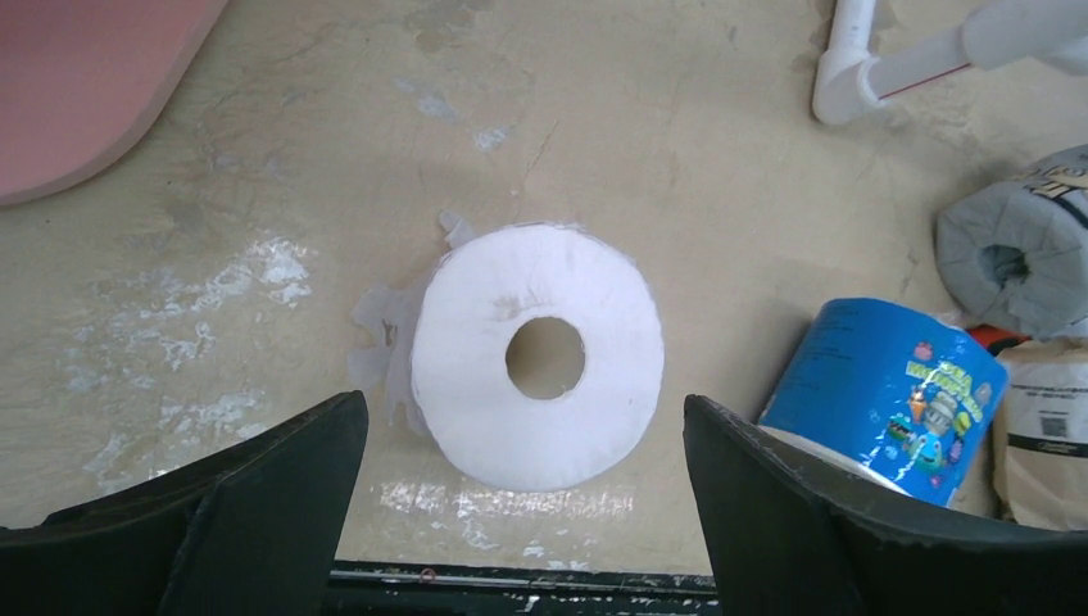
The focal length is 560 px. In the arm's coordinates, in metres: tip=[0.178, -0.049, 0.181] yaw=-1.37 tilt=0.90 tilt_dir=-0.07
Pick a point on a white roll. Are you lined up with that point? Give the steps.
White roll: at (530, 272)
Where the gripper would land, going straight down: (470, 375)
Offset right in the image ≈ 0.025 m
Offset up in the image ≈ 0.041 m
Image right, in the arm's axes = (cos(yaw), sin(yaw)) = (cos(-1.37), sin(-1.37)) = (0.199, -0.980)
Image up, in the arm's axes = (-sin(yaw), cos(yaw)) = (0.980, 0.199)
Move = offset right × image right + offset up × image up = 0.025 × (0.199, -0.980) + 0.041 × (0.980, 0.199) = (0.045, -0.016) m
New position = tip + move = (0.178, -0.049) + (0.045, -0.016) = (0.223, -0.065) m
Distance to move = √(0.045² + (-0.016)²) = 0.048 m
Lined up (within 0.02 m)? 0.048 ≥ 0.02, so no
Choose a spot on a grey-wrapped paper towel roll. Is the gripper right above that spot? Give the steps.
Grey-wrapped paper towel roll: at (1014, 230)
Where the gripper would land, going straight down: (470, 375)
Offset right in the image ≈ 0.390 m
Offset up in the image ≈ 0.086 m
Image right, in the arm's axes = (cos(yaw), sin(yaw)) = (cos(-1.37), sin(-1.37)) = (0.199, -0.980)
Image up, in the arm's axes = (-sin(yaw), cos(yaw)) = (0.980, 0.199)
Move = offset right × image right + offset up × image up = 0.390 × (0.199, -0.980) + 0.086 × (0.980, 0.199) = (0.162, -0.365) m
New position = tip + move = (0.178, -0.049) + (0.162, -0.365) = (0.340, -0.414) m
Distance to move = √(0.162² + (-0.365)²) = 0.399 m
Lined up (within 0.02 m)? 0.399 ≥ 0.02, so no
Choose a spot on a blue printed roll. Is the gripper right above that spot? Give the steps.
Blue printed roll: at (885, 398)
Where the gripper would land, going straight down: (470, 375)
Offset right in the image ≈ 0.234 m
Offset up in the image ≈ -0.021 m
Image right, in the arm's axes = (cos(yaw), sin(yaw)) = (cos(-1.37), sin(-1.37)) = (0.199, -0.980)
Image up, in the arm's axes = (-sin(yaw), cos(yaw)) = (0.980, 0.199)
Move = offset right × image right + offset up × image up = 0.234 × (0.199, -0.980) + (-0.021) × (0.980, 0.199) = (0.026, -0.233) m
New position = tip + move = (0.178, -0.049) + (0.026, -0.233) = (0.204, -0.282) m
Distance to move = √(0.026² + (-0.233)²) = 0.234 m
Lined up (within 0.02 m)? 0.234 ≥ 0.02, so no
